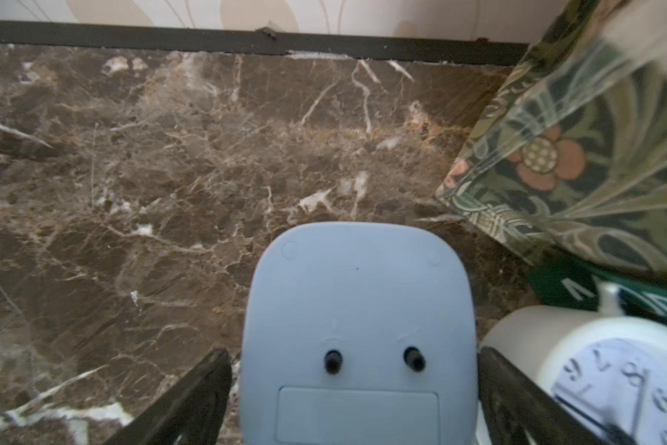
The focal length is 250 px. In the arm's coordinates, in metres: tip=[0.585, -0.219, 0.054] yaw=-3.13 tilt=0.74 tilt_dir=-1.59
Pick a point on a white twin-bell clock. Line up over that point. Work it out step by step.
White twin-bell clock: pixel (616, 376)
Spot straight below the gripper: (352, 363)
Error right in the picture ≈ 0.100 m
Error up in the picture ≈ -0.005 m
Picture right, in the arm's axes = (cos(yaw), sin(yaw)) = (cos(-3.13), sin(-3.13)) = (-1.000, -0.012)
Picture up, in the arm's axes = (-sin(yaw), cos(yaw)) = (0.012, -1.000)
Move = error right × picture right + error up × picture up = 0.100 × (-1.000, -0.012) + (-0.005) × (0.012, -1.000) = (-0.100, 0.004) m
Target = tip + move = (0.585, -0.219) + (-0.100, 0.004) = (0.485, -0.215) m
Distance to move = √((-0.100)² + 0.004²) = 0.100 m
Lined up before moving (within 0.02 m)? 0.100 ≥ 0.02, so no
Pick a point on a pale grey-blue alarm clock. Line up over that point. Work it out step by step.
Pale grey-blue alarm clock: pixel (357, 292)
Spot straight below the gripper: (352, 363)
Error right in the picture ≈ 0.001 m
Error up in the picture ≈ 0.024 m
Picture right, in the arm's axes = (cos(yaw), sin(yaw)) = (cos(-3.13), sin(-3.13)) = (-1.000, -0.012)
Picture up, in the arm's axes = (-sin(yaw), cos(yaw)) = (0.012, -1.000)
Move = error right × picture right + error up × picture up = 0.001 × (-1.000, -0.012) + 0.024 × (0.012, -1.000) = (-0.001, -0.024) m
Target = tip + move = (0.585, -0.219) + (-0.001, -0.024) = (0.584, -0.243) m
Distance to move = √((-0.001)² + (-0.024)²) = 0.024 m
Lined up before moving (within 0.02 m)? 0.024 ≥ 0.02, so no
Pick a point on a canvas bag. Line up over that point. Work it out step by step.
Canvas bag: pixel (577, 154)
Spot straight below the gripper: (352, 363)
Error right in the picture ≈ 0.070 m
Error up in the picture ≈ 0.062 m
Picture right, in the arm's axes = (cos(yaw), sin(yaw)) = (cos(-3.13), sin(-3.13)) = (-1.000, -0.012)
Picture up, in the arm's axes = (-sin(yaw), cos(yaw)) = (0.012, -1.000)
Move = error right × picture right + error up × picture up = 0.070 × (-1.000, -0.012) + 0.062 × (0.012, -1.000) = (-0.069, -0.063) m
Target = tip + move = (0.585, -0.219) + (-0.069, -0.063) = (0.516, -0.282) m
Distance to move = √((-0.069)² + (-0.063)²) = 0.093 m
Lined up before moving (within 0.02 m)? 0.093 ≥ 0.02, so no
